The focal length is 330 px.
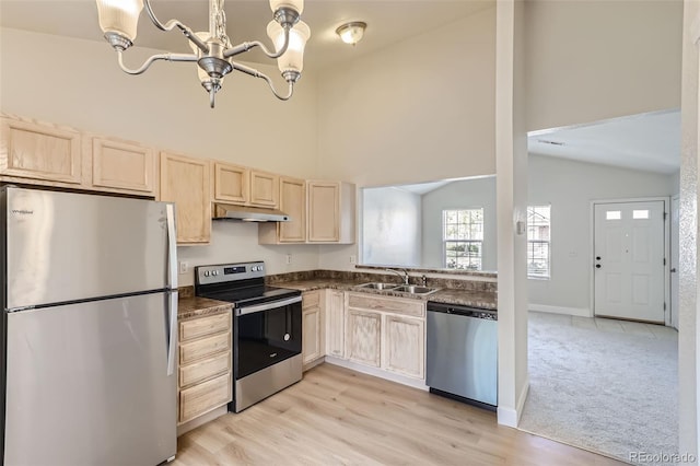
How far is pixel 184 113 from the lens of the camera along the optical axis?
3.15m

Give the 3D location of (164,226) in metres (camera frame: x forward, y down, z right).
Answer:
(2.13, -0.04, -1.18)

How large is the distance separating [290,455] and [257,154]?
2943 mm

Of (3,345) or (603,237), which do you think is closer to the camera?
(3,345)

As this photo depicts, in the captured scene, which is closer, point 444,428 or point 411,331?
point 444,428

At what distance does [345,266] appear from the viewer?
4.36 metres

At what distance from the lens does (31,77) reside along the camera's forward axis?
2.31m

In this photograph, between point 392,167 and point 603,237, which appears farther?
point 603,237

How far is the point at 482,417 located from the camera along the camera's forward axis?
277 cm

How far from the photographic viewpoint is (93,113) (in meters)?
2.59

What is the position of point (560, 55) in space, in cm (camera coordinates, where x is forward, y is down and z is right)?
(278, -147, 175)

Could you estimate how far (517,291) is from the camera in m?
2.75

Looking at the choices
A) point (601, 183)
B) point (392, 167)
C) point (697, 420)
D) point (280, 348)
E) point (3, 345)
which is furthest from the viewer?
point (601, 183)

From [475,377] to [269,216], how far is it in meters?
2.37

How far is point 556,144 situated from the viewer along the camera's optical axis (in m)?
5.16

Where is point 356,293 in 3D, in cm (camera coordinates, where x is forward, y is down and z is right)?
(358, 65, 6)

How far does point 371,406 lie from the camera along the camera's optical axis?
2.95m

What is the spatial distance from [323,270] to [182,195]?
86.9 inches

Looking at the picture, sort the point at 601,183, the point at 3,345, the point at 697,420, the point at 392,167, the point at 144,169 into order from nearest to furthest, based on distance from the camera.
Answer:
the point at 697,420, the point at 3,345, the point at 144,169, the point at 392,167, the point at 601,183

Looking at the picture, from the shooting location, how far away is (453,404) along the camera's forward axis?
299 cm

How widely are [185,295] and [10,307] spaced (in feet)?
4.84

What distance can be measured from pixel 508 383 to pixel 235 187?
2.90 metres

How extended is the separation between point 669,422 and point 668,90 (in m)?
2.54
